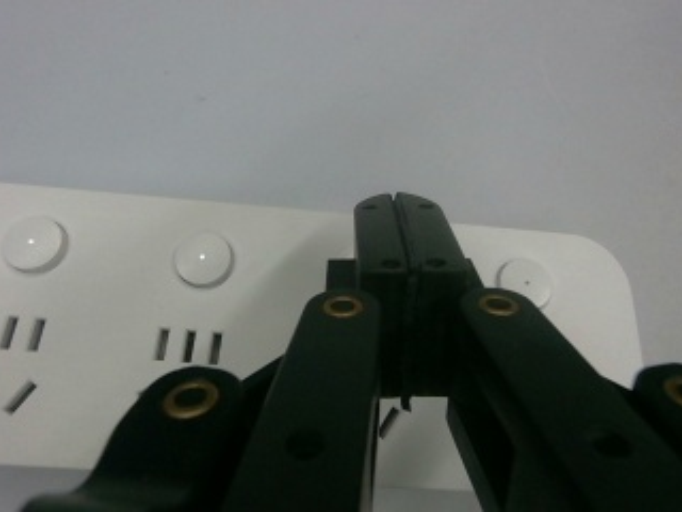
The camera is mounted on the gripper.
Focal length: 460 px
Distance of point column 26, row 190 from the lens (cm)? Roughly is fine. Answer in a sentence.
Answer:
Seen from the camera, point column 26, row 190 lies at a depth of 13 cm.
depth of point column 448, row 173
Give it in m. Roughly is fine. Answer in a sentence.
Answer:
The camera sees point column 448, row 173 at a depth of 0.17 m.
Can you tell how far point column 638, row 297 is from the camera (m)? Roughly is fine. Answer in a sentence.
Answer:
Relative to the camera, point column 638, row 297 sits at a depth of 0.15 m.
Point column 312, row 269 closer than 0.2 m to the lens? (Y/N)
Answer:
Y
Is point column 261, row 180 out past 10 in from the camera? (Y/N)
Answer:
N
